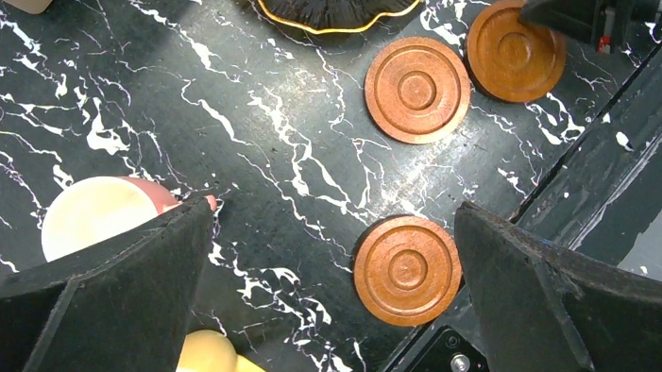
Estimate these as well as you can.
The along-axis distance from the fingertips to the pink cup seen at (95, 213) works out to 3.2 inches.
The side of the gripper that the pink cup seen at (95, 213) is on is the left.
